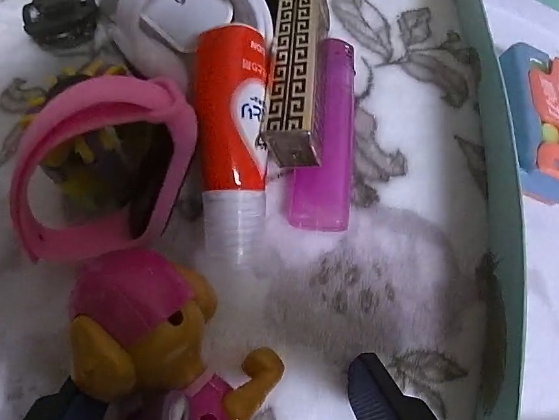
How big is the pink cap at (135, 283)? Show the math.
Real size ~ 2.4 cm
Endpoints: (90, 317), (167, 260)
Apparent size = sqrt((167 - 90)**2 + (317 - 260)**2) = 96 px
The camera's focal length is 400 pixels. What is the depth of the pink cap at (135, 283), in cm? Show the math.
Distance from the camera = focal length * real size / apparent size = 400 * 2.4 / 96 = 10.0 cm
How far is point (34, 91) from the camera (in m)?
0.153
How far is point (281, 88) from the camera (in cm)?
11.3
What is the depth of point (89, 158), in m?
0.103
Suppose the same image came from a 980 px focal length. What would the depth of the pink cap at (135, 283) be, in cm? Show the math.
Distance from the camera = focal length * real size / apparent size = 980 * 2.4 / 96 = 24.5 cm
